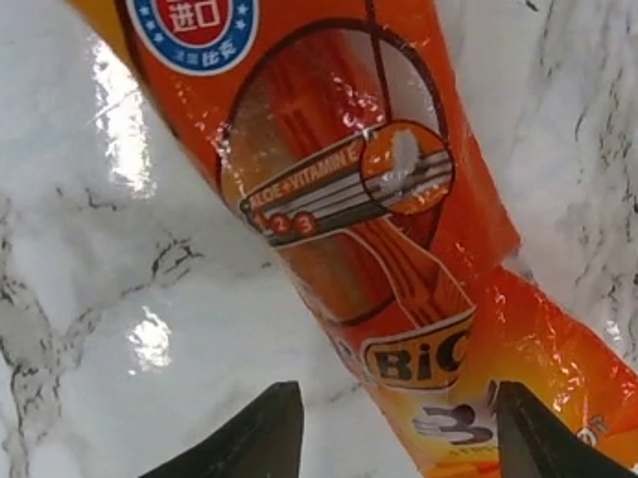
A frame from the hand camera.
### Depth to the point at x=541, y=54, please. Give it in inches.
6.1

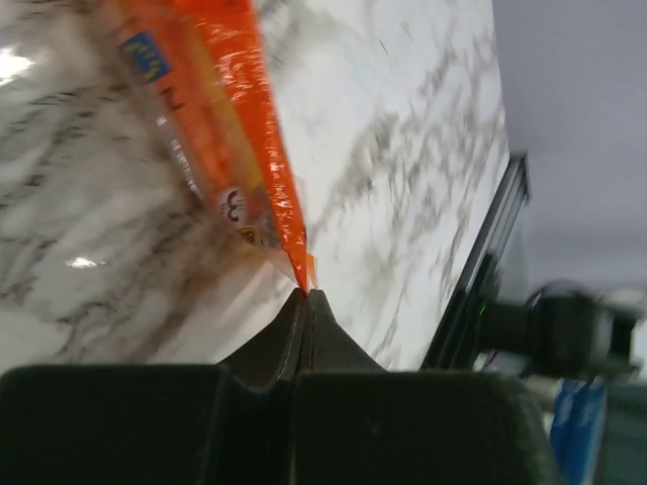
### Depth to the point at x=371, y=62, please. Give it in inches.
10.3

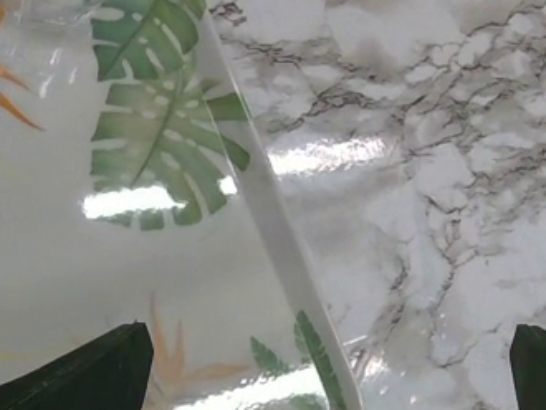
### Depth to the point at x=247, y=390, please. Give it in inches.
12.1

